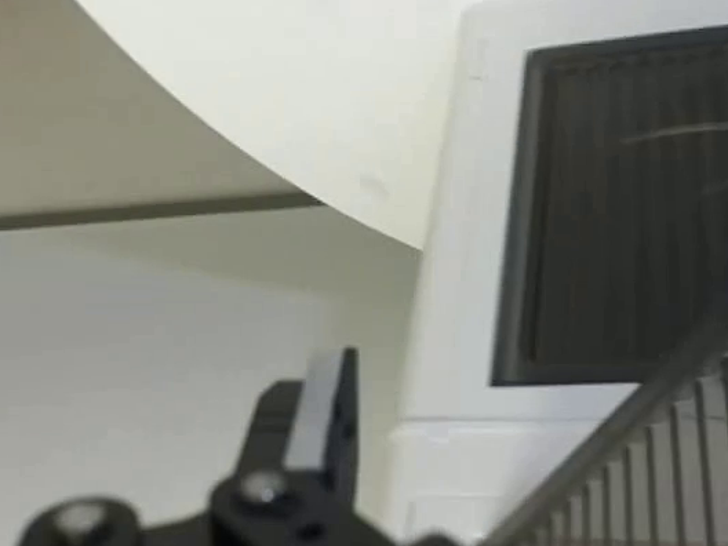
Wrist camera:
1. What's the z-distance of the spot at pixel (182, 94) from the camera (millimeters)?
665 mm
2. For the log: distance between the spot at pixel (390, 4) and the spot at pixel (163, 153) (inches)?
23.2 in
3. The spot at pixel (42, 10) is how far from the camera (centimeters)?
143.0 cm
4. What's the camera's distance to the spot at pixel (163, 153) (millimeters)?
1122 mm
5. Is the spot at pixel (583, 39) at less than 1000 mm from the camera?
yes
